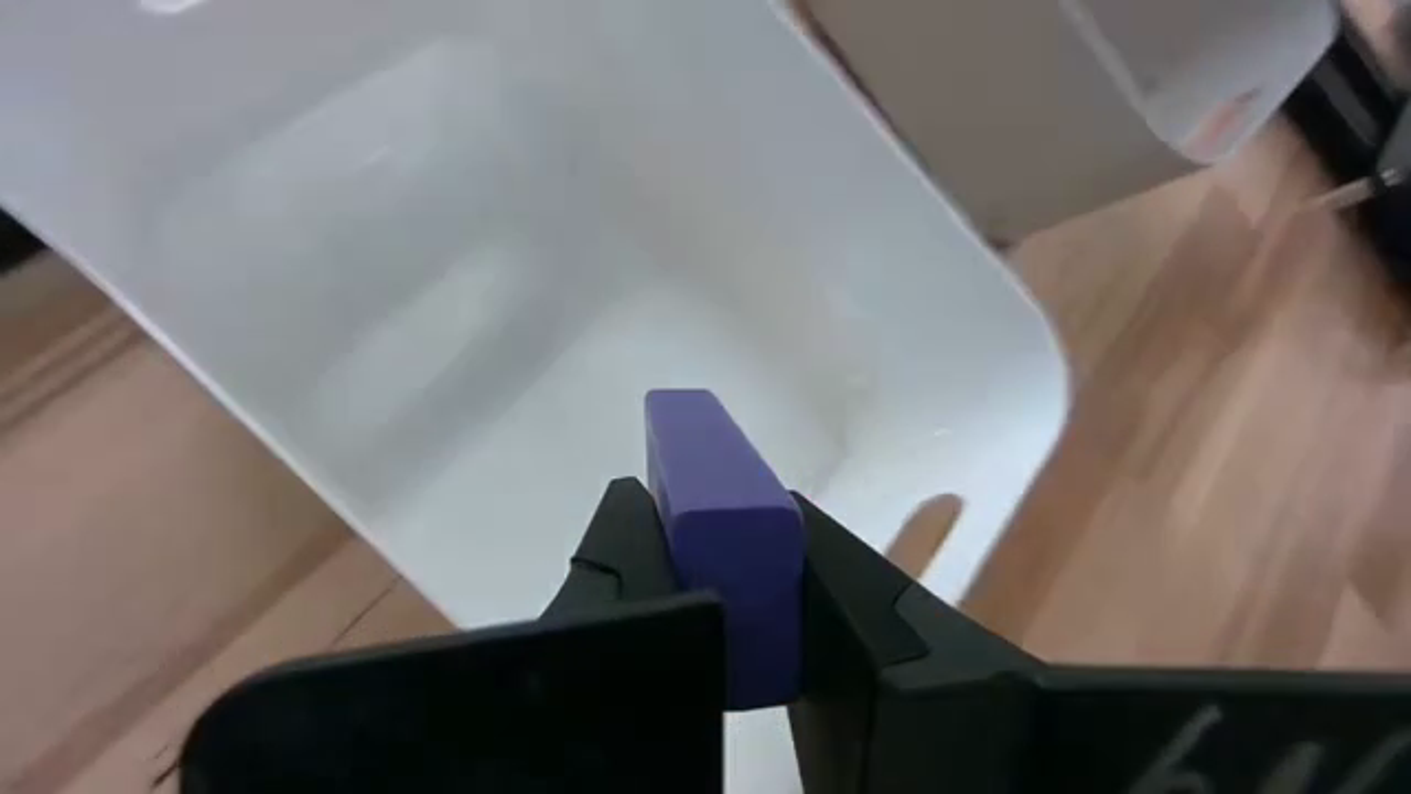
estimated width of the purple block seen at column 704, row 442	14 mm
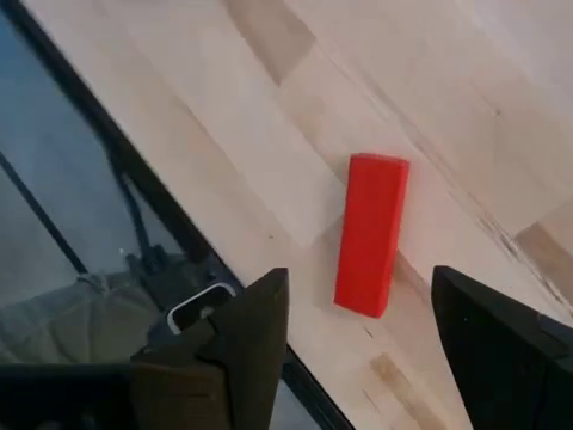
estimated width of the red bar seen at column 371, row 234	26 mm
